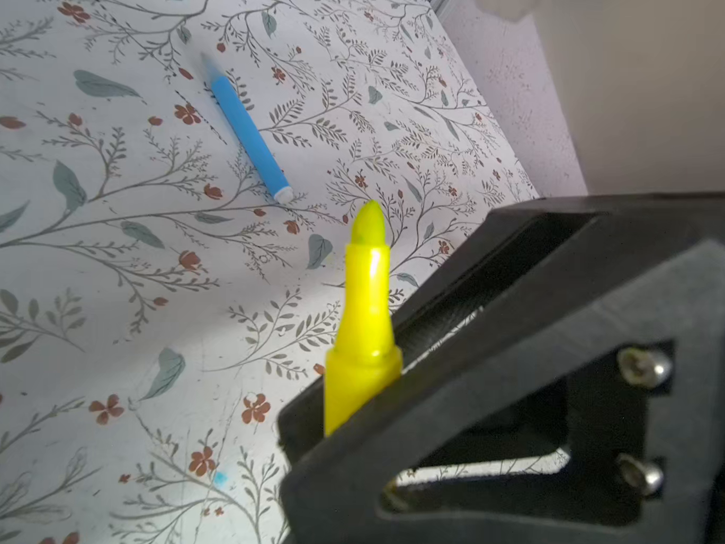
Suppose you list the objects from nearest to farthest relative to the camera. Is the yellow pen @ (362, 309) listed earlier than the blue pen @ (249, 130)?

yes

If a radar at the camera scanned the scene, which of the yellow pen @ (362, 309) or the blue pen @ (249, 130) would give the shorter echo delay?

the yellow pen

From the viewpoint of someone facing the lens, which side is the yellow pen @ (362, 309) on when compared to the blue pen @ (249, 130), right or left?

left

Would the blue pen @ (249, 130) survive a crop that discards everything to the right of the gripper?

yes

